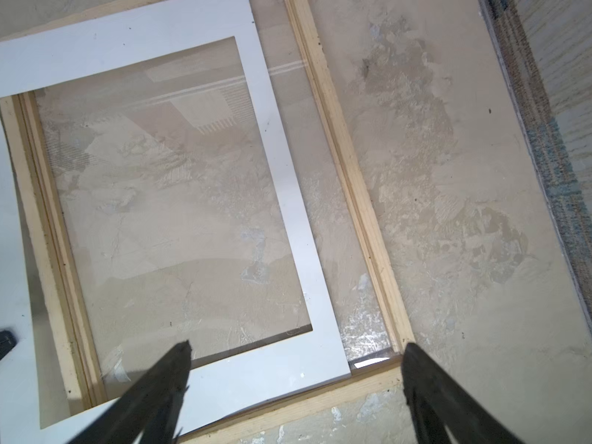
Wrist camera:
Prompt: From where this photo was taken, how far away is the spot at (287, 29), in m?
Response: The z-distance from the camera to the spot at (287, 29) is 0.277 m.

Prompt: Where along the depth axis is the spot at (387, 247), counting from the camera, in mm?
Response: The spot at (387, 247) sits 264 mm from the camera.

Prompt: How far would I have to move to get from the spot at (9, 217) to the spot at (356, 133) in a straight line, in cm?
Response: Measured in 3D, the distance from the spot at (9, 217) to the spot at (356, 133) is 39.1 cm.

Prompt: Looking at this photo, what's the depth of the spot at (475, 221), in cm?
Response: The distance between the lens and the spot at (475, 221) is 26.6 cm.

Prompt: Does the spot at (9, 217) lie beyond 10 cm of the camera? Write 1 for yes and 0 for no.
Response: 1

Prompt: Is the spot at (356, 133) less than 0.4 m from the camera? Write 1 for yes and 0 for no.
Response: 1

